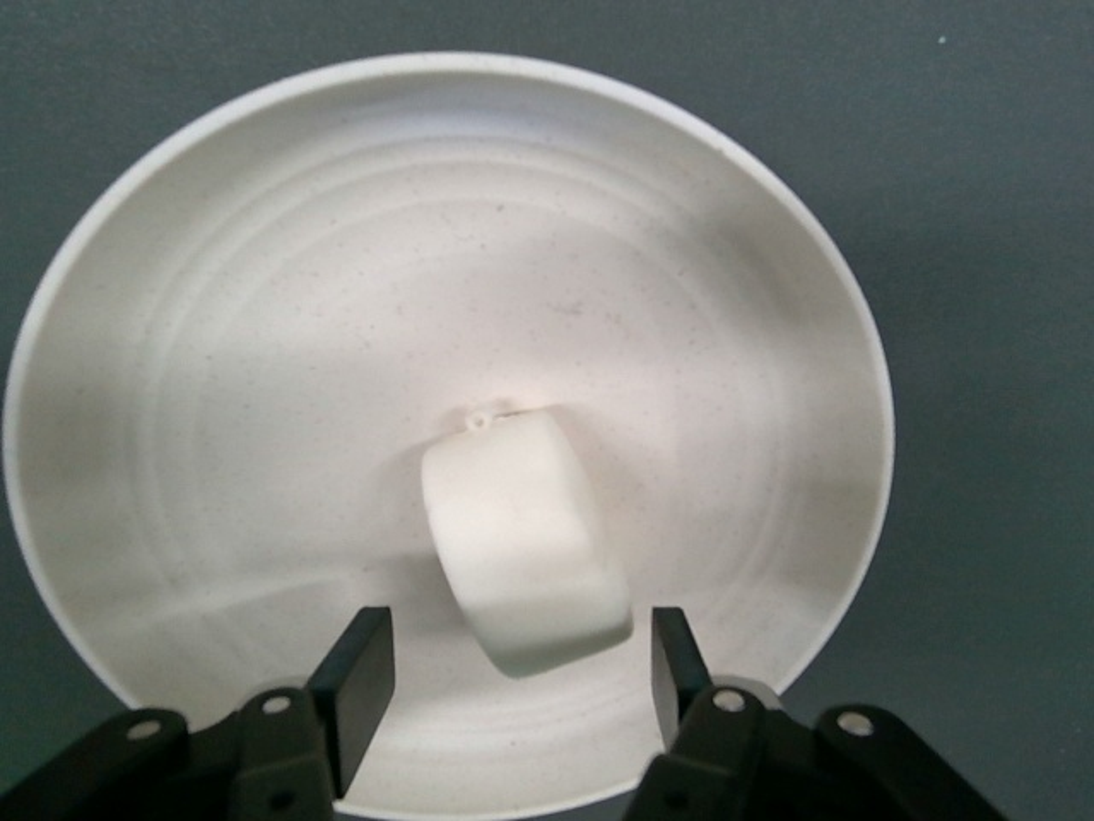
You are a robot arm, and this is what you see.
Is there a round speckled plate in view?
Yes.

